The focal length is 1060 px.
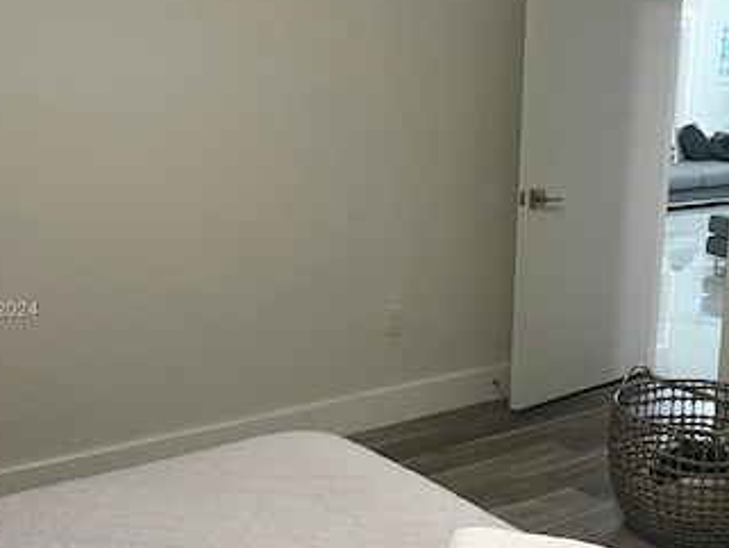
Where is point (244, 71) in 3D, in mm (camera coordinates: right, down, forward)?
(-385, -656, 3542)

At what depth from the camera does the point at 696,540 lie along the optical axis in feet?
9.99

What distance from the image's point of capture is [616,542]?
10.3ft

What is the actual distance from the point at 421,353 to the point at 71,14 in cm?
180

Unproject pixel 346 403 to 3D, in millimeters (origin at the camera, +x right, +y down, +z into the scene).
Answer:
(-64, 488, 4006)

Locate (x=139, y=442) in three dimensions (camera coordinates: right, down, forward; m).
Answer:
(-0.73, 0.56, 3.57)

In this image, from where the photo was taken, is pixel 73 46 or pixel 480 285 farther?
pixel 480 285

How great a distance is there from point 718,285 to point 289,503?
5.31 meters

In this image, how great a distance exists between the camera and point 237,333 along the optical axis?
12.2ft

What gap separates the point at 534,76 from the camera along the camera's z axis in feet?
13.0

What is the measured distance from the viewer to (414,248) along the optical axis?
4.07m

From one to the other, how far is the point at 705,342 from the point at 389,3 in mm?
2584

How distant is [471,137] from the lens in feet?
13.6

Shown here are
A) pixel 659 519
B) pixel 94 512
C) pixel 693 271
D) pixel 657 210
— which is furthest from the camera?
pixel 693 271

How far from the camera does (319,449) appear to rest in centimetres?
234

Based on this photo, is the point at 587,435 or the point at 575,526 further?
the point at 587,435

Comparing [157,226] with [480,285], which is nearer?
[157,226]

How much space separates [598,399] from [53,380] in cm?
222

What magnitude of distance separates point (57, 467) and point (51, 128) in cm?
104

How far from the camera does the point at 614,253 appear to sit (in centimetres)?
442

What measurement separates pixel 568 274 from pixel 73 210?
195 cm

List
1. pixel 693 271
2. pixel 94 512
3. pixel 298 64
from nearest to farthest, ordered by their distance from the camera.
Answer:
pixel 94 512 → pixel 298 64 → pixel 693 271

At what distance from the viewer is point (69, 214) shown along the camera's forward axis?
3.29m
